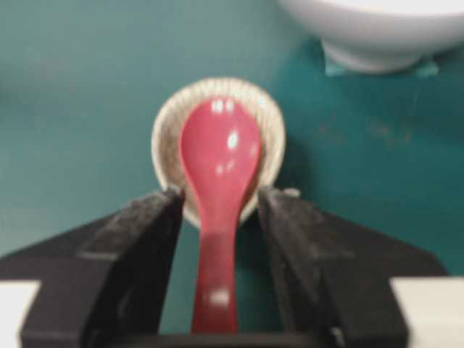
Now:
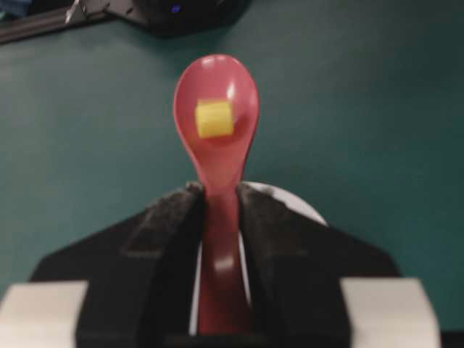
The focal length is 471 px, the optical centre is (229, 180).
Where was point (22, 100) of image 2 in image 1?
out of view
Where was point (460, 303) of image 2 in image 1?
out of view
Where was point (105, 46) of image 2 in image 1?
out of view
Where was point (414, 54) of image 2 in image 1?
out of view
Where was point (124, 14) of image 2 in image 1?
out of view
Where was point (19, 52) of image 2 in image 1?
out of view
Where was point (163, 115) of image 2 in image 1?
out of view
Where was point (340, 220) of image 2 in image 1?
out of view
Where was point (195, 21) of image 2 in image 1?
out of view
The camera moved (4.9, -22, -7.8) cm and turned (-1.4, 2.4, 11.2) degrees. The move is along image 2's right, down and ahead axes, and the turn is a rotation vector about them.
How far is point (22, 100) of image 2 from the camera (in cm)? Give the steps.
Match in image 1: out of view, so can't triangulate
Depth by eye ~ 56.3 cm
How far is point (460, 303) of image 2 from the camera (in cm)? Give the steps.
Match in image 1: out of view, so can't triangulate
Depth by eye ~ 36.0 cm
